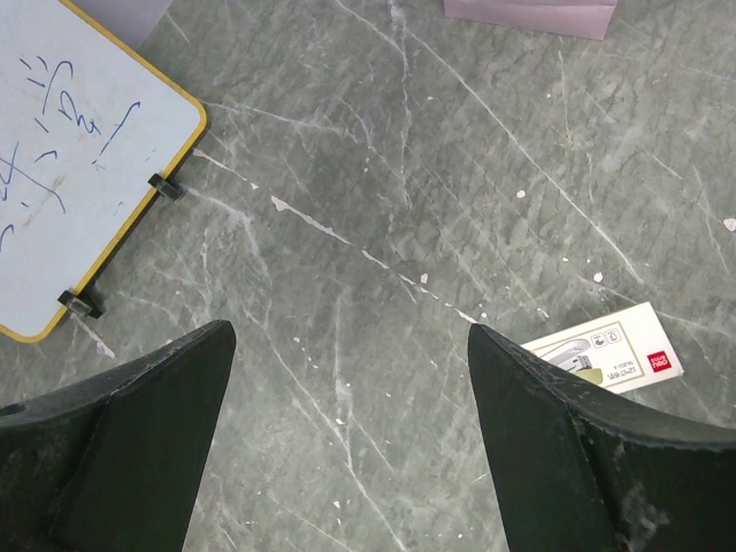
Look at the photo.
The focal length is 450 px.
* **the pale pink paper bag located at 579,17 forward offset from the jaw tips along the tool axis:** 0.347 meters.
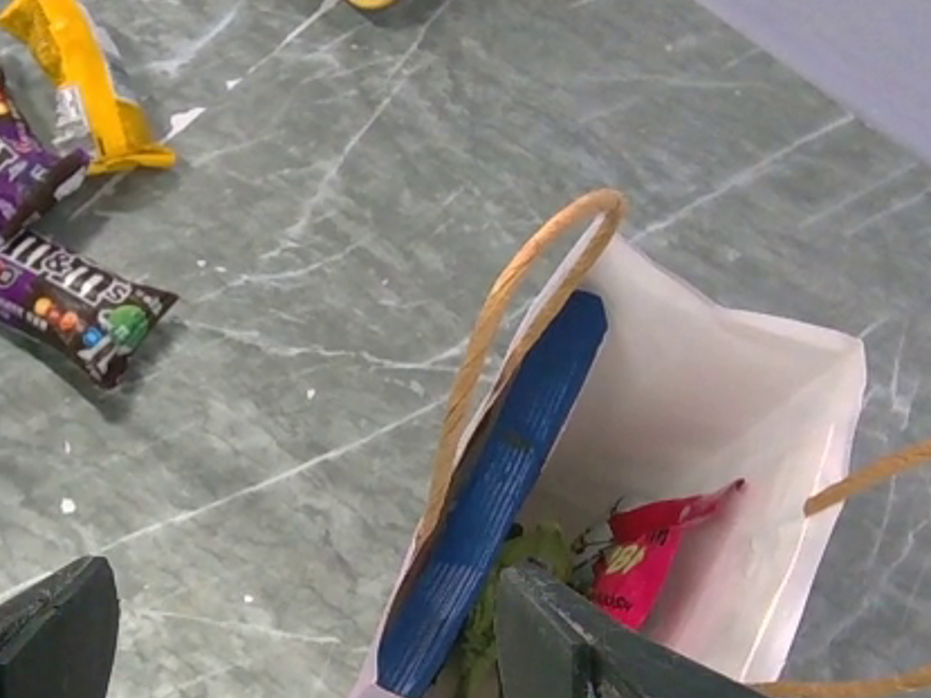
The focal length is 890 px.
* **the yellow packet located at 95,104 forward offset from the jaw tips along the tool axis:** 0.351 meters.
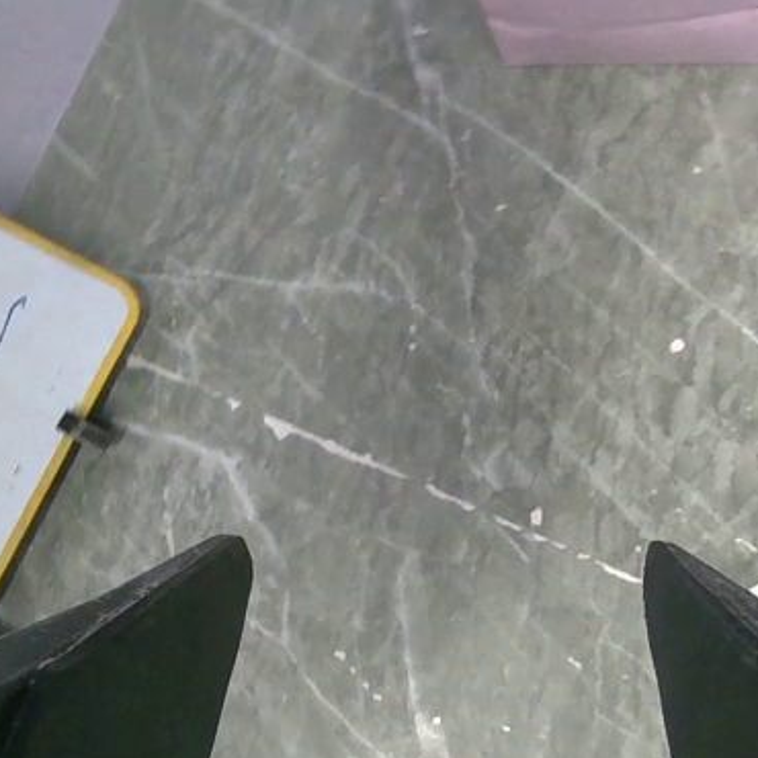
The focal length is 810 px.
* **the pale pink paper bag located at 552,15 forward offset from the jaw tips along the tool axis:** 0.368 meters.
